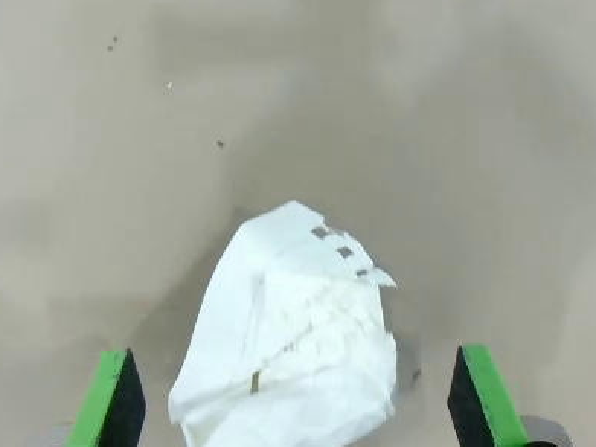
- What depth would a depth sensor at the camera report for the tan table at (41, 80)? Measure in inches. Answer in a sentence.
- The tan table at (41, 80) has a depth from the camera of 5.1 inches.
- How much further from the lens than the crumpled white paper ball at (291, 371) is the spot at pixel (183, 327)? Measure in inches. Answer in a sentence.
- In this image, the spot at pixel (183, 327) is behind the crumpled white paper ball at (291, 371) by roughly 1.0 inches.
- 10 inches — is the spot at pixel (279, 385) closer than that to the camera? Yes or no?
- yes
- Distance of the spot at pixel (390, 434) from the lens? Measure in inches. Answer in a sentence.
- The camera is separated from the spot at pixel (390, 434) by 6.5 inches.
